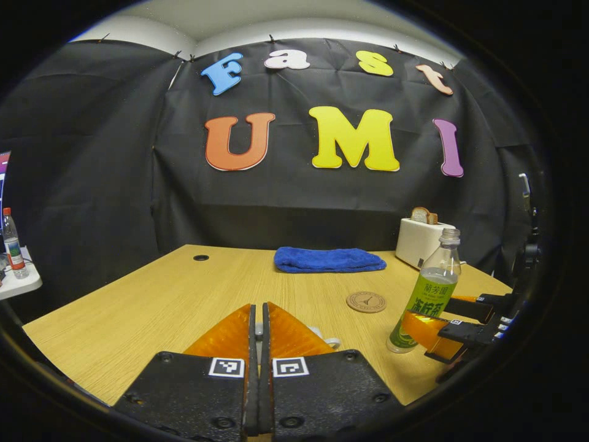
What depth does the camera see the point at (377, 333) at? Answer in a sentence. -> The camera sees the point at (377, 333) at a depth of 0.249 m.
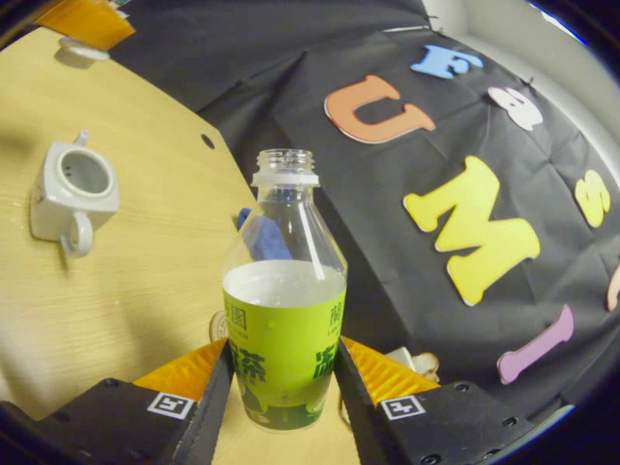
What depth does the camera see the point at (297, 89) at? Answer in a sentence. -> The camera sees the point at (297, 89) at a depth of 0.794 m.
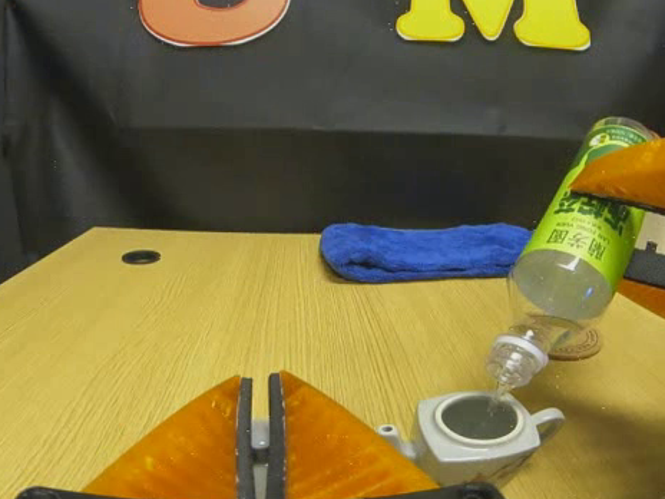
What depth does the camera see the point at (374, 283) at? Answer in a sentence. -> The camera sees the point at (374, 283) at a depth of 0.525 m.
